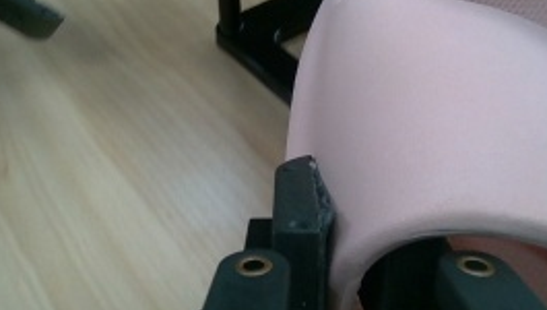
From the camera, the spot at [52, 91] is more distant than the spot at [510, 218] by 24.3 centimetres.
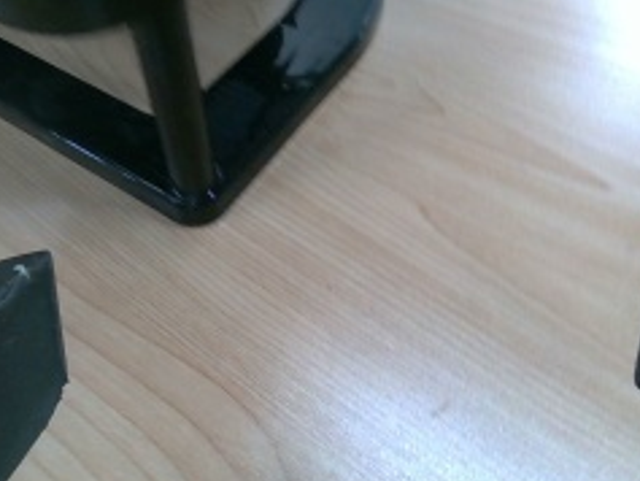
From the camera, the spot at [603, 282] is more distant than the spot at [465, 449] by 3.2 centimetres.
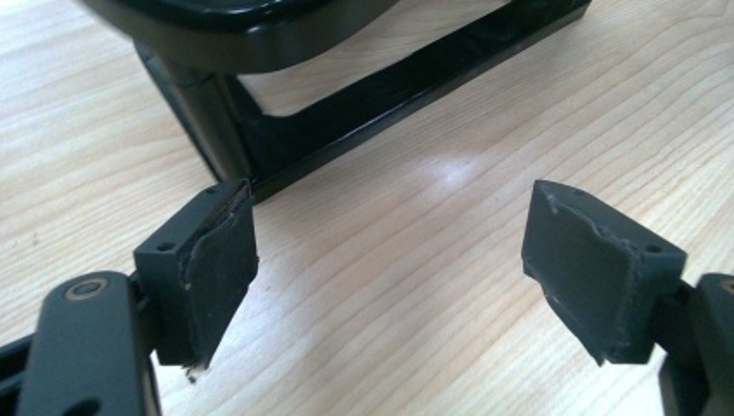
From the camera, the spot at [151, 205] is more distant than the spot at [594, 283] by 10.1 centimetres.
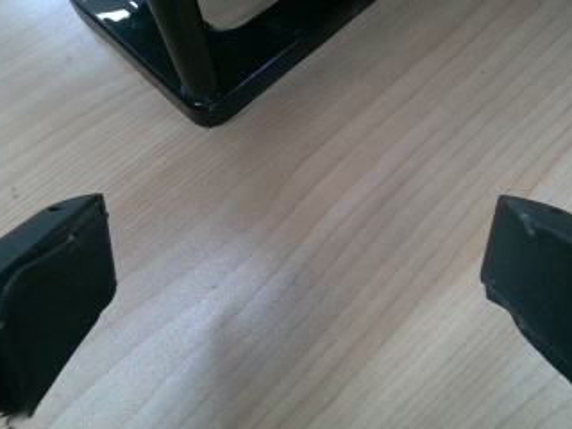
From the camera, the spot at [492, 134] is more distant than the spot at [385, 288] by 2.2 centimetres.
